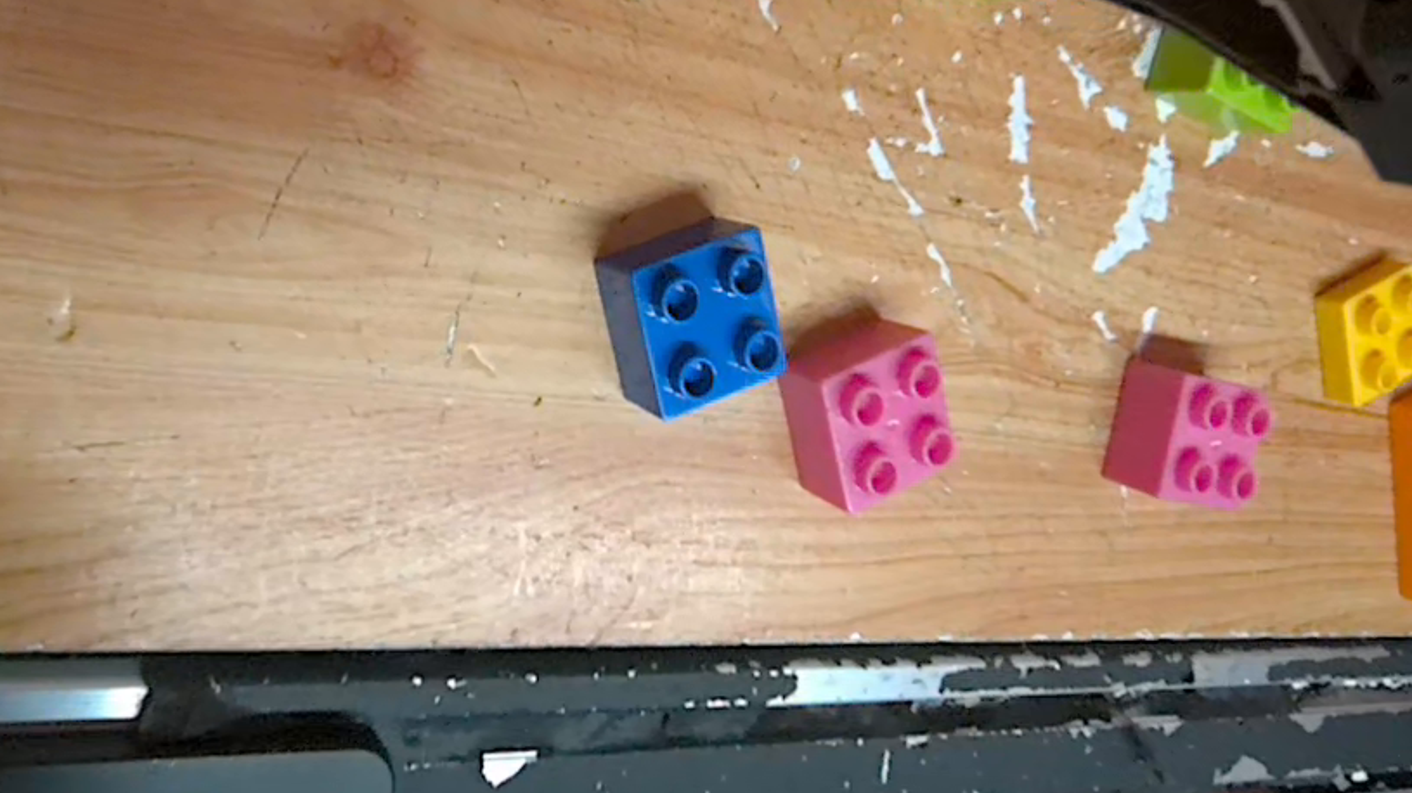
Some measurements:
When passing the yellow brick at column 1379, row 352 over to the blue brick at column 686, row 288, does the object travel leftward in the photo?
A: no
B: yes
Answer: B: yes
To wedge a folded napkin into the gap between the blue brick at column 686, row 288 and the yellow brick at column 1379, row 352, which side of the blue brick at column 686, row 288 should it go against, from the camera's view: left or right?
A: right
B: left
Answer: A: right
